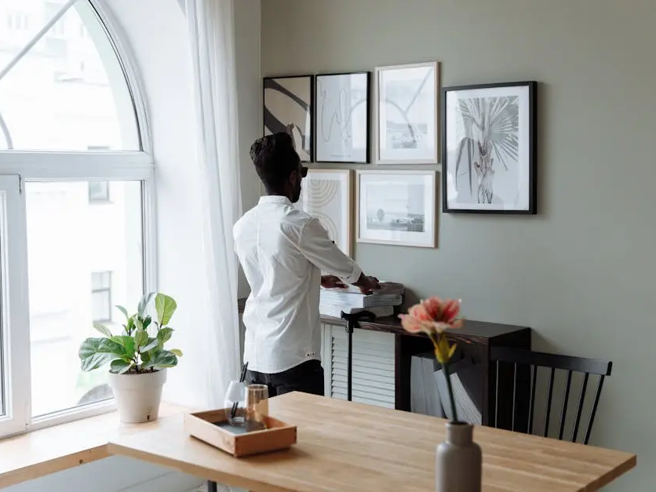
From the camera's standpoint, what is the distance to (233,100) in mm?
4116

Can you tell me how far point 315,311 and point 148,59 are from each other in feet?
5.62

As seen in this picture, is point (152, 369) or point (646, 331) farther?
point (152, 369)

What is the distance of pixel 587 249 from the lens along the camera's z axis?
11.2 ft

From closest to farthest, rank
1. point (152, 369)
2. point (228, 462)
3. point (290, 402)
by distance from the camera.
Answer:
1. point (228, 462)
2. point (290, 402)
3. point (152, 369)

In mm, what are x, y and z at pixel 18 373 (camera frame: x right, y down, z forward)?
(-1323, 547, 3800)

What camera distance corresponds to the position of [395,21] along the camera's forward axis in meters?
3.95

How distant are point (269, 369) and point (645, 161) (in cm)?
159

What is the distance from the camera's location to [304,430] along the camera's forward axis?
99.1 inches

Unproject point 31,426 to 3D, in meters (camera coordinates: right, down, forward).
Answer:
(-1.29, 0.79, 3.88)

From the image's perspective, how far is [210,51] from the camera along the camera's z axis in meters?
4.04

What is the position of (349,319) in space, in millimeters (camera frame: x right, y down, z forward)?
(91, 312, 3741)

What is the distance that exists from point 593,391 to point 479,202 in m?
0.89

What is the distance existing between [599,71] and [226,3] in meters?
1.72

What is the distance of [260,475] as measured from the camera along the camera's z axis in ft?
6.97

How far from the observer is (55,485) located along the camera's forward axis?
3772 millimetres

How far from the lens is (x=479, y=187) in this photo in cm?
367

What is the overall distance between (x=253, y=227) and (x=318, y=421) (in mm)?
909

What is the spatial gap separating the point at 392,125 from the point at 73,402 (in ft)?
6.44

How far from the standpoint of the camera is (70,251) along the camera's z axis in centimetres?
412

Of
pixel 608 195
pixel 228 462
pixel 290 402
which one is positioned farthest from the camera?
pixel 608 195

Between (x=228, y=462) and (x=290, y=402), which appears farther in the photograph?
(x=290, y=402)
